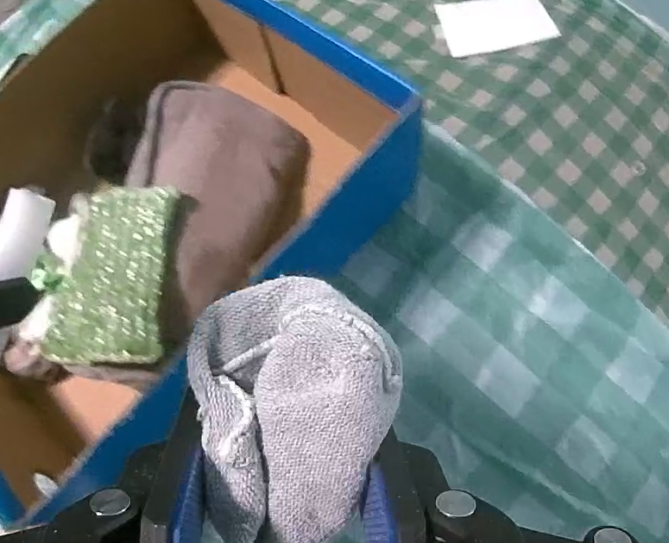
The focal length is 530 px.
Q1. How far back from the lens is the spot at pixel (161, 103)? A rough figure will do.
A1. 32 cm.

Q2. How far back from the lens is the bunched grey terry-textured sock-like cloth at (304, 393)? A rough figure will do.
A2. 10 cm.

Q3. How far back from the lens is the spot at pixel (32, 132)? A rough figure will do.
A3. 33 cm.

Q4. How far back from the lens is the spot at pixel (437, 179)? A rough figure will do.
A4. 35 cm.

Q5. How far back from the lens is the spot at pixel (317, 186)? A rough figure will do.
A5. 36 cm.

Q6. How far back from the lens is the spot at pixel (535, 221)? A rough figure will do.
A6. 34 cm.

